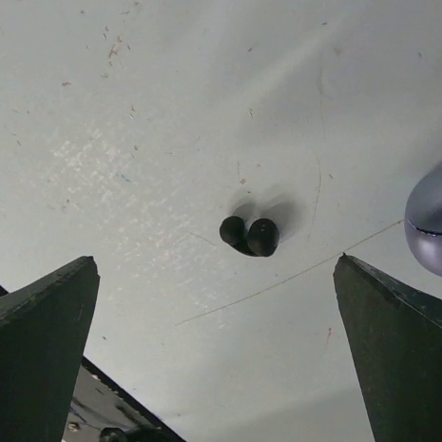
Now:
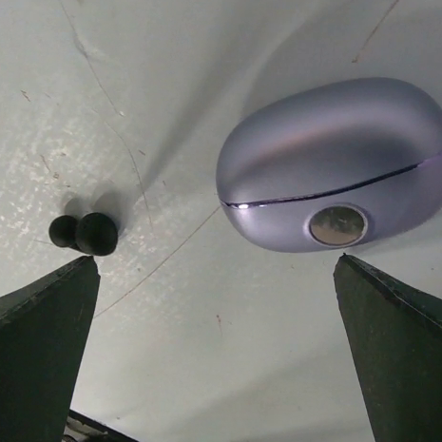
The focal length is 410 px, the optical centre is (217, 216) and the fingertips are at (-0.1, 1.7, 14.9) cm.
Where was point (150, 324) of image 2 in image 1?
[260, 327]
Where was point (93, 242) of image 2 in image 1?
[264, 244]
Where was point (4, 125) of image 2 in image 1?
[217, 133]
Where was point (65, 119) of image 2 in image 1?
[276, 137]
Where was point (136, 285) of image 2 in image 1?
[266, 289]
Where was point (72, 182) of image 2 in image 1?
[254, 190]
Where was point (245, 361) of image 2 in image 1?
[335, 377]
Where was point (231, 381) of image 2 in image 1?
[311, 395]
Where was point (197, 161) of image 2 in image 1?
[375, 192]
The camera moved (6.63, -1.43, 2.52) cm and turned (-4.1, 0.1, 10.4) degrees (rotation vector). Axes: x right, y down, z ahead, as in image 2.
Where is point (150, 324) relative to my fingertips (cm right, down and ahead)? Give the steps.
Match in image 1: (260, 327)
Lens distortion: small
Corrected for the turn = (260, 327) rotated by (4.1, -0.1, -10.4) degrees = (275, 287)
Parallax in x = 275 − 150 = 125 px
Pixels from centre = 275 − 217 = 58 px
Depth = (focal length × move right − pixels from centre × move ahead) ÷ parallax = (410 × 6.63 − 58 × 2.52) ÷ 125 = (2718.3 − 146.16) ÷ 125 = 2572.14 ÷ 125 = 20.6 cm
Right of the camera = (x − centre x) × depth ÷ focal length = (150 − 217) × 20.6 ÷ 410 = -3.4 cm
Down from the camera = (y − centre y) × depth ÷ focal length = (324 − 216) × 20.6 ÷ 410 = 5.4 cm
Offset = (right, down, depth) − fingertips = (-3.4, 5.4, 20.6) − (-0.1, 1.7, 14.9) = (-3.3, 3.7, 5.7) cm
Would the fingertips close on that exact spot? no
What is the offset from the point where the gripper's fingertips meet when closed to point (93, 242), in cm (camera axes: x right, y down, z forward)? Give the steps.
Match in image 1: (264, 244)
Lens distortion: small
Corrected for the turn = (264, 244) rotated by (4.1, -0.1, -10.4) degrees = (265, 206)
Parallax in x = 265 − 93 = 172 px
Pixels from centre = 265 − 217 = 48 px
Depth = (focal length × move right − pixels from centre × move ahead) ÷ parallax = (410 × 6.63 − 48 × 2.52) ÷ 172 = (2718.3 − 120.96) ÷ 172 = 2597.34 ÷ 172 = 15.1 cm
Right of the camera = (x − centre x) × depth ÷ focal length = (93 − 217) × 15.1 ÷ 410 = -4.6 cm
Down from the camera = (y − centre y) × depth ÷ focal length = (242 − 216) × 15.1 ÷ 410 = 1.0 cm
Offset = (right, down, depth) − fingertips = (-4.6, 1.0, 15.1) − (-0.1, 1.7, 14.9) = (-4.5, -0.7, 0.2) cm
Would the fingertips close on that exact spot? maybe
